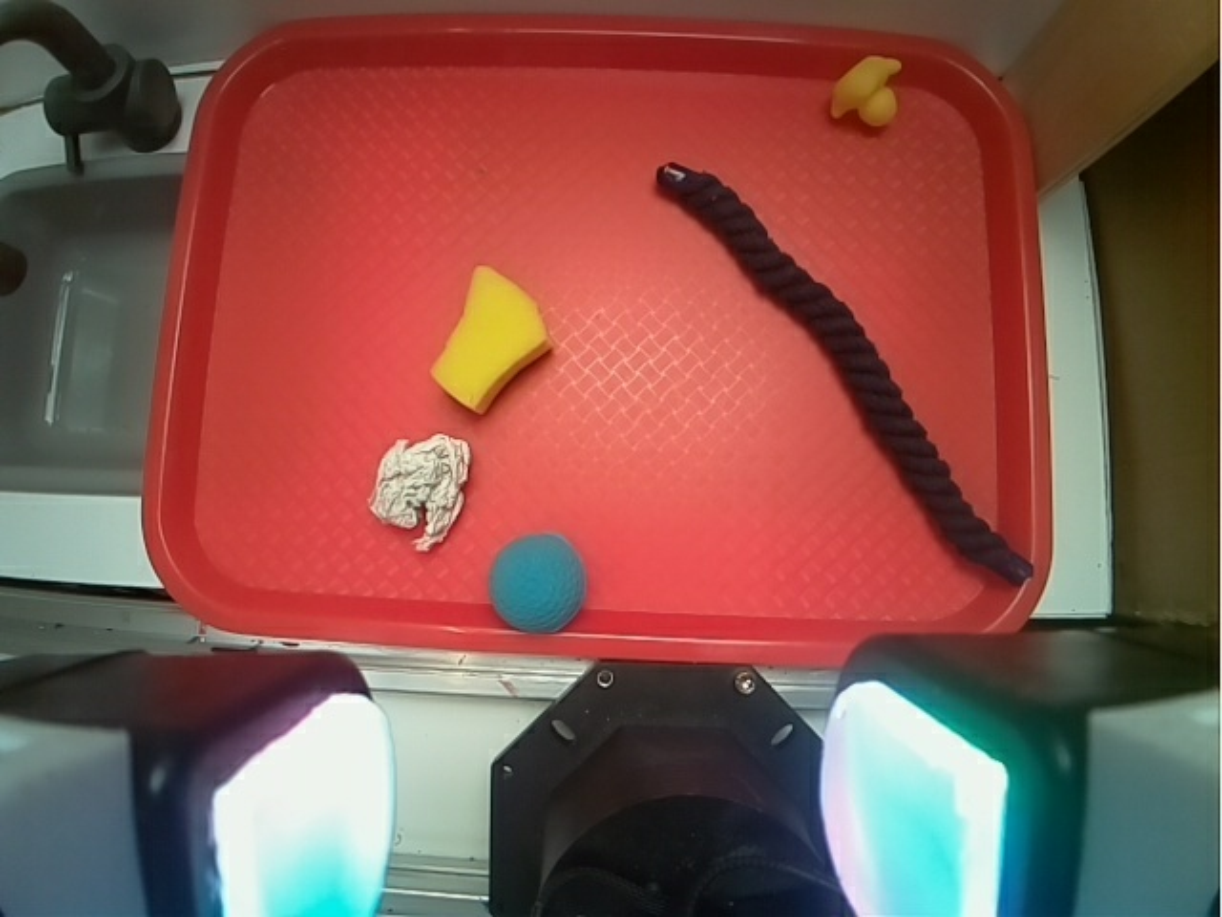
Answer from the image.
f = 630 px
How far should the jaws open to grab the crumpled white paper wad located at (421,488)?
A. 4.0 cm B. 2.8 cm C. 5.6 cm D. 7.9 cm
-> A. 4.0 cm
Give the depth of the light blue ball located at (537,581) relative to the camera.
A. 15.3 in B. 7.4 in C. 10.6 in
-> C. 10.6 in
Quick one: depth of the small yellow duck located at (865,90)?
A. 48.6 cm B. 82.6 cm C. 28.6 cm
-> C. 28.6 cm
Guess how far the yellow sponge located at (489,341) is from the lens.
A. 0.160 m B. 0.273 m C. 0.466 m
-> B. 0.273 m
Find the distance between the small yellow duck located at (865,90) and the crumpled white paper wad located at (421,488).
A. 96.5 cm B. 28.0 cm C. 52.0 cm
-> B. 28.0 cm
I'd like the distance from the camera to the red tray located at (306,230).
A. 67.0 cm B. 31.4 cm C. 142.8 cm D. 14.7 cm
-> B. 31.4 cm
